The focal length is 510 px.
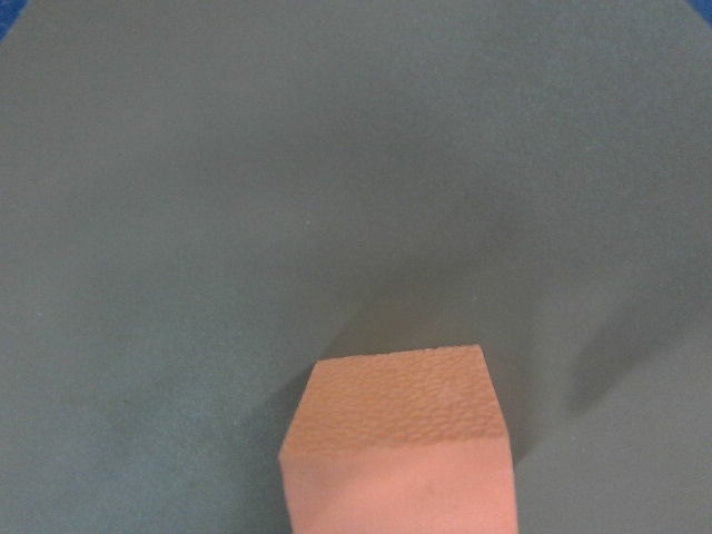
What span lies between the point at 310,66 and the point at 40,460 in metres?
0.194

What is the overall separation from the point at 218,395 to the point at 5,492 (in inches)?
4.32

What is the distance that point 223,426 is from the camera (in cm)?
20.4

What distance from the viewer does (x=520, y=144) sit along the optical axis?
167mm

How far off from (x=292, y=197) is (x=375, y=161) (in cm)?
3.2

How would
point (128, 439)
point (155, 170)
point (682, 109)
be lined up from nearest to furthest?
point (682, 109) → point (155, 170) → point (128, 439)

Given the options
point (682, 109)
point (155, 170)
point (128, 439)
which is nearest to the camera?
point (682, 109)

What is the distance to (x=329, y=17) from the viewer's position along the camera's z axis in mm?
164

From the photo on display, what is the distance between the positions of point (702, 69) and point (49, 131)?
0.217 metres

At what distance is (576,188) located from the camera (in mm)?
169

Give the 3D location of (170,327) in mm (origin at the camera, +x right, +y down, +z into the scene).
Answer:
(-71, 24, 195)

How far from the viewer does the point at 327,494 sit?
0.445ft

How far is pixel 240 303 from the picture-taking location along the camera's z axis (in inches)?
7.49

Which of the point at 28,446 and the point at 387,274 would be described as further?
the point at 28,446

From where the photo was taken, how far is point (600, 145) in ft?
0.540

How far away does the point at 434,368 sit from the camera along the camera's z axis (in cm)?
17.0

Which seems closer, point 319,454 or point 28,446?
point 319,454

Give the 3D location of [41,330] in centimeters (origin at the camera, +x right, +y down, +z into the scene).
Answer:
(-12.3, 2.6, 20.1)

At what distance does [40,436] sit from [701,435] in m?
0.257

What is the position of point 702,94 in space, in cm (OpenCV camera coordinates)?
(10.7, -5.3, 15.8)

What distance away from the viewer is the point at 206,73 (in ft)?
0.565

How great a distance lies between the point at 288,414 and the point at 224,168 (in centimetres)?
9.6
